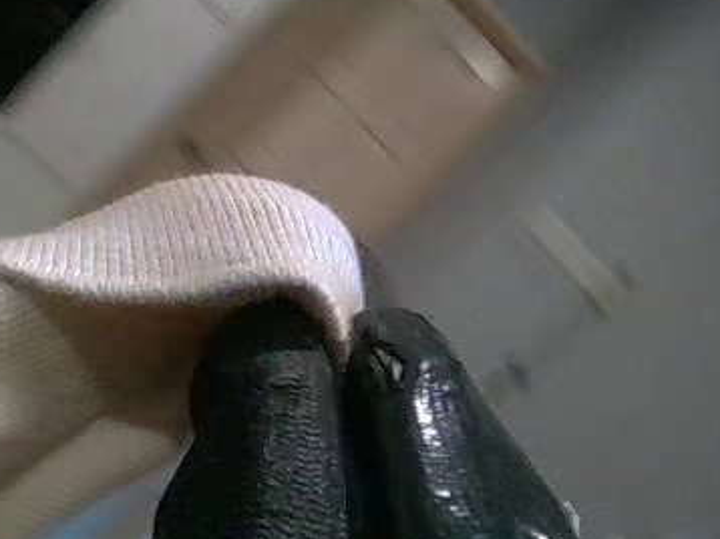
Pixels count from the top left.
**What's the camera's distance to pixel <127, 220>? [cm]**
8.7

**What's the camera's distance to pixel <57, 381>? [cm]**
8.5

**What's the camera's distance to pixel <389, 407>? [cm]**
7.1

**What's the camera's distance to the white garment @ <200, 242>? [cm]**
8.4

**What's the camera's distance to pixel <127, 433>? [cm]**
9.3

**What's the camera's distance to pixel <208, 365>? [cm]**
7.6

